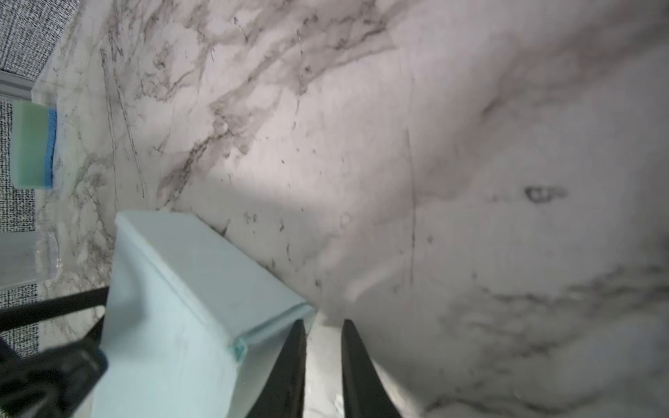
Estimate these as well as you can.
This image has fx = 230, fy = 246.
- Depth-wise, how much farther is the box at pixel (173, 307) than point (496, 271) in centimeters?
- 2.1 cm
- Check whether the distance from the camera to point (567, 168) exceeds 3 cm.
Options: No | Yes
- Yes
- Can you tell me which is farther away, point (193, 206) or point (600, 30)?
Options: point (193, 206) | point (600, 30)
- point (193, 206)
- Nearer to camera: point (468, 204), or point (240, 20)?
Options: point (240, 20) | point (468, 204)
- point (468, 204)
